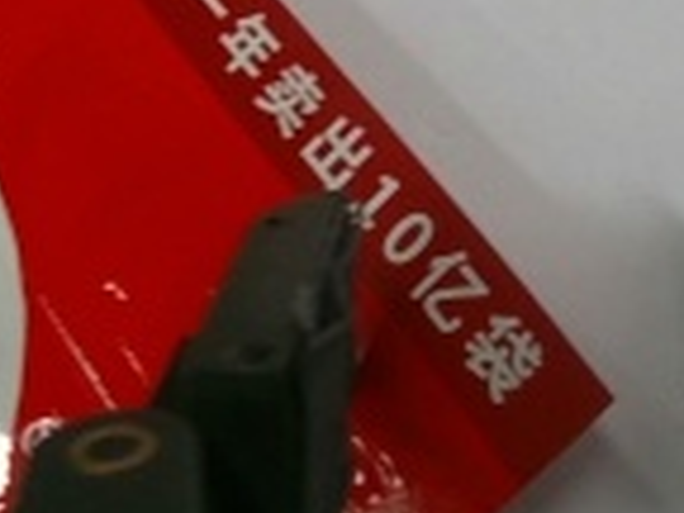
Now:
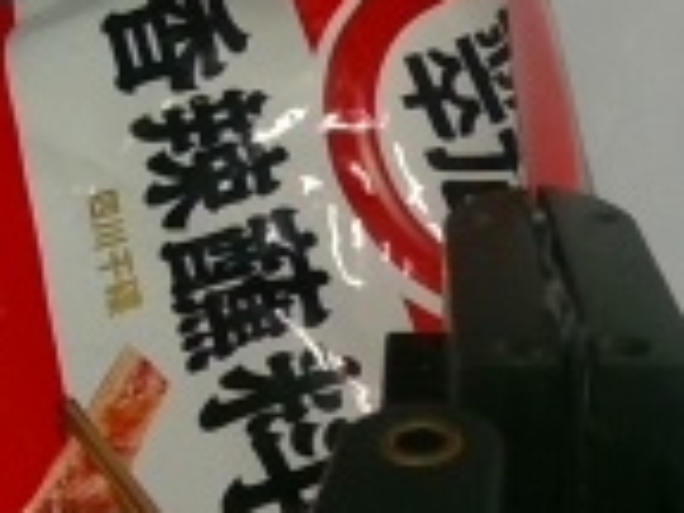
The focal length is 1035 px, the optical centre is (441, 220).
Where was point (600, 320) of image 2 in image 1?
on the gripper
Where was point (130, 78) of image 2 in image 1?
out of view
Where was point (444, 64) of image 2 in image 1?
out of view
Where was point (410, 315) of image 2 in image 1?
out of view
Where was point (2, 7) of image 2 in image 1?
out of view
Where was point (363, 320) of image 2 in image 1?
out of view
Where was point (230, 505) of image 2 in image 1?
out of view
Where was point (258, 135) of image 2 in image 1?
out of view
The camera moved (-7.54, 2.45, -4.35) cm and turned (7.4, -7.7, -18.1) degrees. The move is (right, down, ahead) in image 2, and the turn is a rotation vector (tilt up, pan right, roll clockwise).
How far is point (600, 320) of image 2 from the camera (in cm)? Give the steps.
Match in image 1: it moves with the camera, so can't triangulate
Depth by eye: about 8.7 cm
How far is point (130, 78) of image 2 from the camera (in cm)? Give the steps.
Match in image 1: out of view, so can't triangulate
Depth by eye: about 19.9 cm
